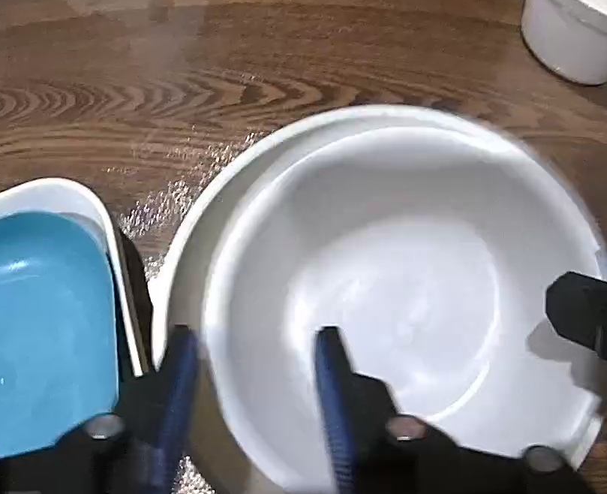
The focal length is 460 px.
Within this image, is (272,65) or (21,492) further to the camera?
(272,65)

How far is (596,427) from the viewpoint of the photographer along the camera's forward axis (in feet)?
0.352

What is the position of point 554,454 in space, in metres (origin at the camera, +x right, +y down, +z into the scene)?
(0.047, 0.038, 0.069)

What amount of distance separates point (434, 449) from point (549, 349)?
0.075m

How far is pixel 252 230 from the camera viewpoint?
0.133m

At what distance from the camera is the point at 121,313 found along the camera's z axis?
15.4cm

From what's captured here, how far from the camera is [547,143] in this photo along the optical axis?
0.722 ft

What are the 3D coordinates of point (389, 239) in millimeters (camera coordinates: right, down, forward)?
(29, -2, 150)

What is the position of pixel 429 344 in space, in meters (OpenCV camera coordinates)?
(0.041, 0.032, 0.144)

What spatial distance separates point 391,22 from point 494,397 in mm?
224

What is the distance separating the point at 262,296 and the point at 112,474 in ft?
0.248

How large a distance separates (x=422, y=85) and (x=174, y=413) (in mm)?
213

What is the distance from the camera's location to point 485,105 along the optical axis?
0.230m

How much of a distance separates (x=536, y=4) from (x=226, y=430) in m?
0.268

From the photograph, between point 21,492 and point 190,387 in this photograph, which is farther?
point 190,387

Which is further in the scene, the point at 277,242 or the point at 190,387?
the point at 277,242

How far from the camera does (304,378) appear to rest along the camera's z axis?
138 mm

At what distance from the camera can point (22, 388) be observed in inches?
6.15

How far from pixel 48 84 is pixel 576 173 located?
0.314 m

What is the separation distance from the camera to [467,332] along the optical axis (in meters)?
0.143

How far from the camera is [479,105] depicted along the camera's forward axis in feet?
0.755

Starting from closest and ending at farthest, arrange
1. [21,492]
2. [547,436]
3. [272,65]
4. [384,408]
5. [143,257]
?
[21,492] < [384,408] < [547,436] < [143,257] < [272,65]

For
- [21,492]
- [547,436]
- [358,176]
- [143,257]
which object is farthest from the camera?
[143,257]
